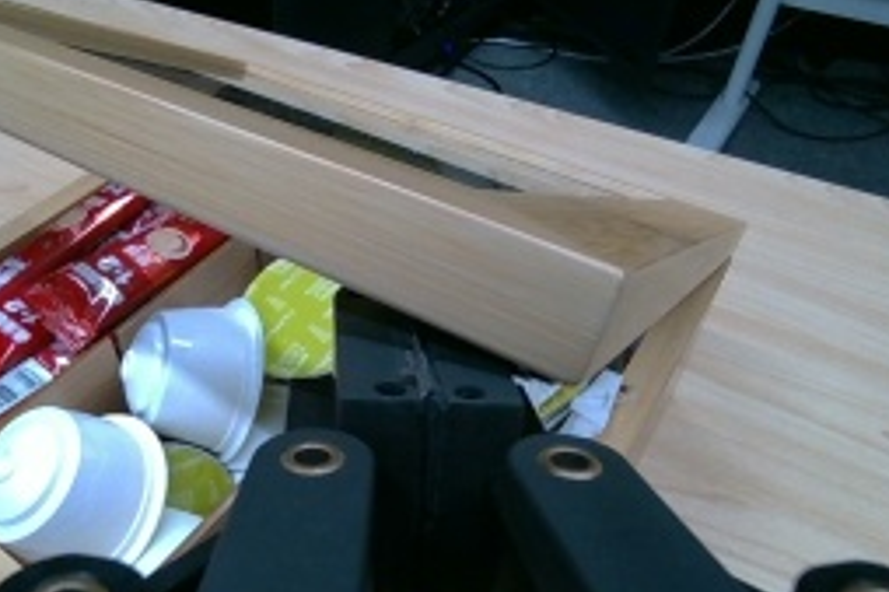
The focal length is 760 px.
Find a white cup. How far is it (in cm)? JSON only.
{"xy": [194, 359], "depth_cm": 22.5}
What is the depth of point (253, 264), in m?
0.289
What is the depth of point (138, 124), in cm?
10.9
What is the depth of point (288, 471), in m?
0.071
